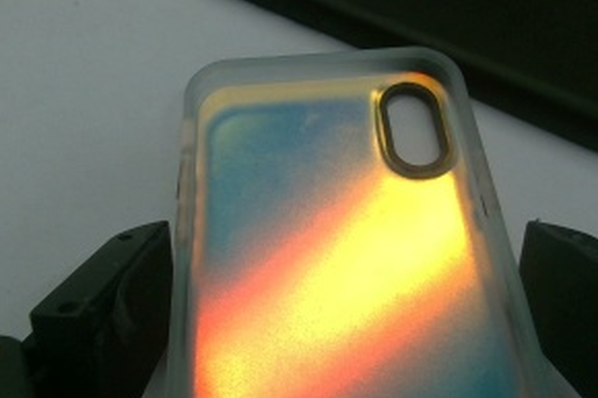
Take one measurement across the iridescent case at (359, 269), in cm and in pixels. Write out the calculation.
Real size ≈ 6.5 cm
Edges: (176, 269), (514, 269)
Size in the image = 514 − 176 = 338 px
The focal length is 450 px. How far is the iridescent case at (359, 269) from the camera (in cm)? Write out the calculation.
Distance = focal length × real size ÷ size in the image = 450 × 6.5 ÷ 338 = 8.7 cm
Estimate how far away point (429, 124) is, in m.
0.099
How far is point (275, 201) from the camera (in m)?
0.094
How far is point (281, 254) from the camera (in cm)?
9.0
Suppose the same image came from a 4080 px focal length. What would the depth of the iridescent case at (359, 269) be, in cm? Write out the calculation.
Distance = focal length × real size ÷ size in the image = 4080 × 6.5 ÷ 338 = 78.5 cm
